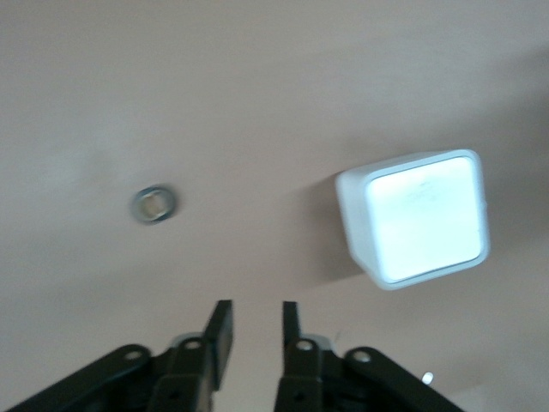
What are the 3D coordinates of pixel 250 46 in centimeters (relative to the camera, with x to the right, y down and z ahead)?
(-3.6, -22.1, 45.0)

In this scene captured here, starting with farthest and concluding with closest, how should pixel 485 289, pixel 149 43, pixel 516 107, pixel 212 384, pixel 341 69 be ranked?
pixel 485 289 > pixel 516 107 > pixel 341 69 > pixel 149 43 > pixel 212 384

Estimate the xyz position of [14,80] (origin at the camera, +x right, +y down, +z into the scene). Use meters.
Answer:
(-0.340, -0.167, 0.426)

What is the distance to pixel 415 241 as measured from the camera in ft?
1.287

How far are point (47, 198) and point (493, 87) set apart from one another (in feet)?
2.183

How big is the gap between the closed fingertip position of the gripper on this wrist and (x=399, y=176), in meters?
0.280

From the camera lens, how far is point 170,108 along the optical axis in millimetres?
452

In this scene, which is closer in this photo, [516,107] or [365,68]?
[365,68]

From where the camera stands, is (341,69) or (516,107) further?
(516,107)

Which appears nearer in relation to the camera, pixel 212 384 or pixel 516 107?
pixel 212 384

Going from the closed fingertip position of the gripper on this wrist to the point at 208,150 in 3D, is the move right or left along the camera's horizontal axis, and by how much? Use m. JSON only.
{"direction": "left", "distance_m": 0.087}

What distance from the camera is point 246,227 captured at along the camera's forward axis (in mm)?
491

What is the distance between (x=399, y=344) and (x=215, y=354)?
51.1cm

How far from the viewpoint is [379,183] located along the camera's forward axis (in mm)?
376

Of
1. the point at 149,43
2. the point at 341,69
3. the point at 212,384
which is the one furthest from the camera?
the point at 341,69

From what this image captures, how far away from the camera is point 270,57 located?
0.455 meters

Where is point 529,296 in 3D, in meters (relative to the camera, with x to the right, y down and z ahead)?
(0.431, 0.148, 0.563)

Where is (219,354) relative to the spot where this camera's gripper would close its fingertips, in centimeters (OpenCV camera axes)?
(-1.3, -0.5, -3.4)

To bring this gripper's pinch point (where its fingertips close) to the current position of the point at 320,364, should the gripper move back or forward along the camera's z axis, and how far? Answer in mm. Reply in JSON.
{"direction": "back", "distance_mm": 55}

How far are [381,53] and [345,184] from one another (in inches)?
7.82

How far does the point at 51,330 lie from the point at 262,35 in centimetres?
52.1

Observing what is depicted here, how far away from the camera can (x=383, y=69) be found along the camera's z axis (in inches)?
18.66

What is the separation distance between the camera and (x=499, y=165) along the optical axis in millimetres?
516

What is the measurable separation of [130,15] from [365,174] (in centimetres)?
36.3

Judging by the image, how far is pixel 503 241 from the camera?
53.9 cm

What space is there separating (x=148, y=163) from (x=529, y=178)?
58.5cm

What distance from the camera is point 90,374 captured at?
10.0 cm
